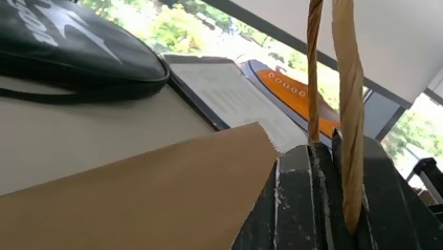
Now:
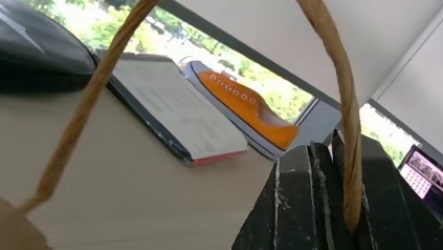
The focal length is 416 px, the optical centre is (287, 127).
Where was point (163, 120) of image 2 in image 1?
[229, 120]
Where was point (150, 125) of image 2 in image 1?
[216, 126]
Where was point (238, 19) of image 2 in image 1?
[292, 16]
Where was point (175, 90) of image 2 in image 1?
[237, 91]
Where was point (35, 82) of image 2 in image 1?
[115, 91]
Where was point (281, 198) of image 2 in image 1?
on the gripper
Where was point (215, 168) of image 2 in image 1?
hidden
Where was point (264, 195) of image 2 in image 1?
on the gripper
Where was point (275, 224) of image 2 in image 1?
on the gripper
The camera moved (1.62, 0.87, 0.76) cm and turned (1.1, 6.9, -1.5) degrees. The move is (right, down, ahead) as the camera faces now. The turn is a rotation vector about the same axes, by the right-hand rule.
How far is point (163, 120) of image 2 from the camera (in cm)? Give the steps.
In image 1: (229, 120)
Lens distortion: small
Corrected for the turn = (229, 120) rotated by (-1.1, -6.9, 1.5) degrees = (177, 126)
Disparity in x = 177 - 163 = 14 px
Pixels from centre = 177 - 287 = -110 px
Depth = (focal length * move right - pixels from centre * move ahead) / disparity = (416 * 1.62 - (-110) * 0.76) / 14 = (673.92 - (-83.6)) / 14 = 757.52 / 14 = 54.1 cm
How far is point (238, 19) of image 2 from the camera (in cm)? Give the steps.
In image 1: (292, 16)
Lens distortion: small
Corrected for the turn = (292, 16) rotated by (-1.1, -6.9, 1.5) degrees = (245, 23)
Disparity in x = 245 - 238 = 7 px, too small to triangulate
Depth ~ 96.2 cm
